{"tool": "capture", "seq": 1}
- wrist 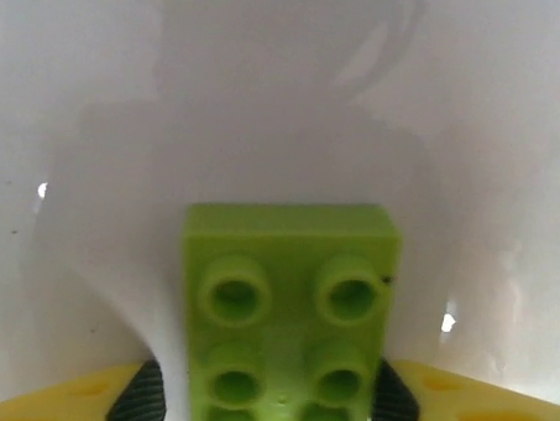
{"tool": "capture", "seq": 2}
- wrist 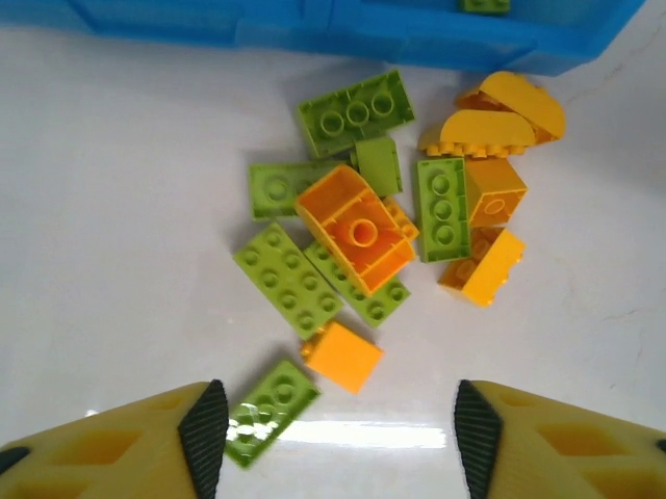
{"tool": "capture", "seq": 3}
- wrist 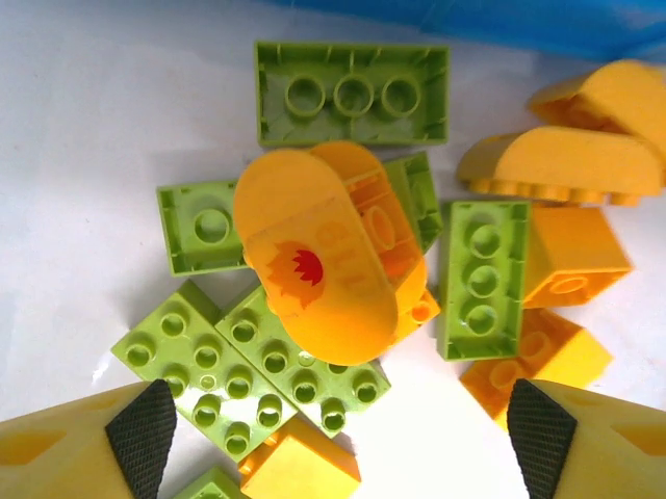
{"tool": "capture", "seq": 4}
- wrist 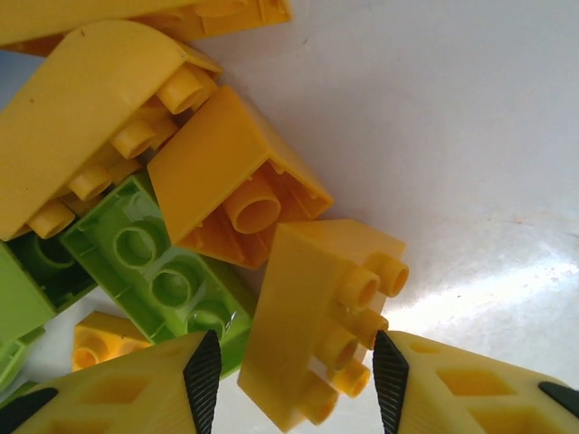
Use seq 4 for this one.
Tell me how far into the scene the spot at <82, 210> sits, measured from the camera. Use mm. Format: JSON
{"answer_mm": 100}

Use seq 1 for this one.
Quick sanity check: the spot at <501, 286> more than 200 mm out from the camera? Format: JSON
{"answer": false}

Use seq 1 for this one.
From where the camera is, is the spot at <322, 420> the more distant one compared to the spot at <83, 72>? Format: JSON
{"answer": true}

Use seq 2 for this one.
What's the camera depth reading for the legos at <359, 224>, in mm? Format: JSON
{"answer_mm": 198}

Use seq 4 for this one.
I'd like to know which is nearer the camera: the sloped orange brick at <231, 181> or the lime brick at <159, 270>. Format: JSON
{"answer": "sloped orange brick"}

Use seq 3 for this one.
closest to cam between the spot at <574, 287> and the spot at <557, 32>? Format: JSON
{"answer": "spot at <557, 32>"}

